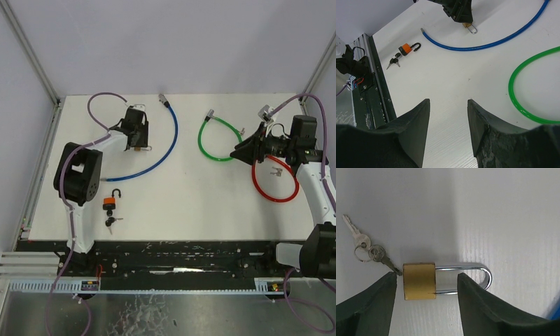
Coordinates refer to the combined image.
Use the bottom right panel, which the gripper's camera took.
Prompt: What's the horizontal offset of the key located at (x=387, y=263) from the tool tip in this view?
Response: Left by 3.3 centimetres.

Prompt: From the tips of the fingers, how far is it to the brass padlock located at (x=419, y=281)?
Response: About 1.8 centimetres.

